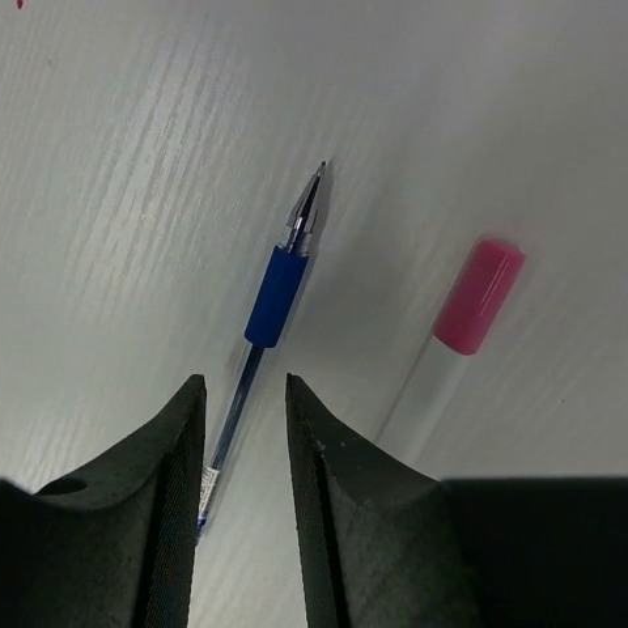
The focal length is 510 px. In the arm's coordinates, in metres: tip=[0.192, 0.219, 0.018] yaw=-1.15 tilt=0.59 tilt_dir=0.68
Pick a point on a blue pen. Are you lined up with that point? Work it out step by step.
Blue pen: at (276, 293)
Where the gripper would land: (250, 369)
Gap right in the image ≈ 0.007 m
Gap up in the image ≈ 0.026 m
Image right, in the arm's axes = (cos(yaw), sin(yaw)) = (cos(-1.15), sin(-1.15)) = (0.408, -0.913)
Image up, in the arm's axes = (-sin(yaw), cos(yaw)) = (0.913, 0.408)
Move = gap right × image right + gap up × image up = 0.007 × (0.408, -0.913) + 0.026 × (0.913, 0.408) = (0.027, 0.004) m
Goal = tip + move = (0.192, 0.219) + (0.027, 0.004) = (0.219, 0.223) m
Length of the move = √(0.027² + 0.004²) = 0.027 m
Lined up (within 0.02 m)? 0.027 ≥ 0.02, so no
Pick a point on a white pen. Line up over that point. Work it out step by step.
White pen: at (475, 300)
Where the gripper would land: (250, 369)
Gap right in the image ≈ 0.062 m
Gap up in the image ≈ 0.027 m
Image right, in the arm's axes = (cos(yaw), sin(yaw)) = (cos(-1.15), sin(-1.15)) = (0.408, -0.913)
Image up, in the arm's axes = (-sin(yaw), cos(yaw)) = (0.913, 0.408)
Move = gap right × image right + gap up × image up = 0.062 × (0.408, -0.913) + 0.027 × (0.913, 0.408) = (0.050, -0.046) m
Goal = tip + move = (0.192, 0.219) + (0.050, -0.046) = (0.242, 0.173) m
Length of the move = √(0.050² + (-0.046)²) = 0.068 m
Lined up before moving (within 0.02 m)? 0.068 ≥ 0.02, so no
